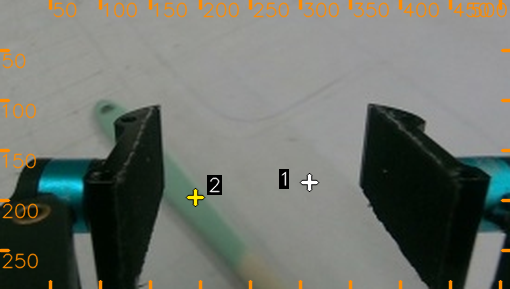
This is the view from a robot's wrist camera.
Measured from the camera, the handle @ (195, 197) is 17.7cm away.
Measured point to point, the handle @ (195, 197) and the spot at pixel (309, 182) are 5.1cm apart.
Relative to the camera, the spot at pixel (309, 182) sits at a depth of 18.5cm.
